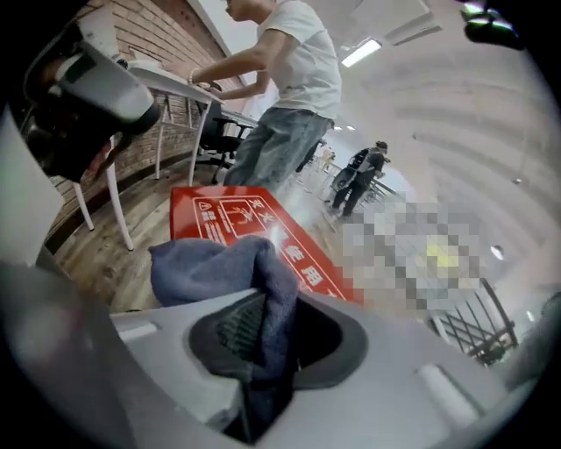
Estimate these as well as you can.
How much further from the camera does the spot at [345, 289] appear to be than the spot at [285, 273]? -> 5.8 cm
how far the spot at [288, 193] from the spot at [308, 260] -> 195.7 cm
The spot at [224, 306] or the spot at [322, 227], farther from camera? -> the spot at [322, 227]
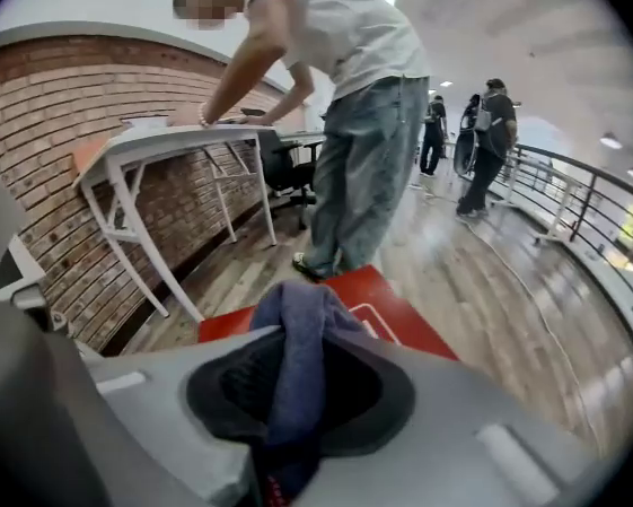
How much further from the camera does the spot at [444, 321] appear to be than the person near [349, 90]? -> 33.8 cm
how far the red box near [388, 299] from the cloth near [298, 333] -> 9.3 cm
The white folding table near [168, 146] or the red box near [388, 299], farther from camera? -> the white folding table
